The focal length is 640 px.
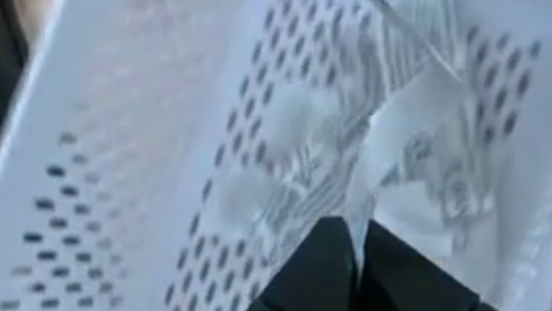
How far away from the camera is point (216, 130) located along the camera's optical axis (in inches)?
9.95

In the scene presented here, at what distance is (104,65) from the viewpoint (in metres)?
0.204

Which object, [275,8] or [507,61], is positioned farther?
[275,8]

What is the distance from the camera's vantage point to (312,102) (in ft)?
0.762

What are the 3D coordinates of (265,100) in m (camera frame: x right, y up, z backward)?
(-0.004, 0.021, -0.247)

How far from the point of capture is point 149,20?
0.214 meters

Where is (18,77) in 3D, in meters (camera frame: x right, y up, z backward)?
(-0.114, 0.035, -0.282)

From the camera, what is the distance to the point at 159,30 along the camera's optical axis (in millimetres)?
221

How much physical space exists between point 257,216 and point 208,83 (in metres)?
0.057

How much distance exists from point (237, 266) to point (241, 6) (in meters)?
0.103

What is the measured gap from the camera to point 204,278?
0.805ft

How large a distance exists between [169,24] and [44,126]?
2.34 inches

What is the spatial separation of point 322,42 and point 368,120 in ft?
0.142

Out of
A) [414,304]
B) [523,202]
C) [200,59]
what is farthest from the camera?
[200,59]

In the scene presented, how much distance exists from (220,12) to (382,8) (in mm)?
63

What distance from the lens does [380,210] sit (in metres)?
0.211

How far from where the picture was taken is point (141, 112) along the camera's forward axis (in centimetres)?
22.7

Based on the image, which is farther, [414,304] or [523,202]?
[523,202]

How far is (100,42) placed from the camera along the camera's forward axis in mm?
200

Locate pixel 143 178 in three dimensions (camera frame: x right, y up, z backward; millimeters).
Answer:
(-50, -9, -239)

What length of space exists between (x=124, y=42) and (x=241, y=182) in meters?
0.068

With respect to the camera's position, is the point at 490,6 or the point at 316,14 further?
the point at 316,14

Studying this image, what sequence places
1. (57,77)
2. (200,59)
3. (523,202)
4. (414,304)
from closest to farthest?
(414,304) < (57,77) < (523,202) < (200,59)
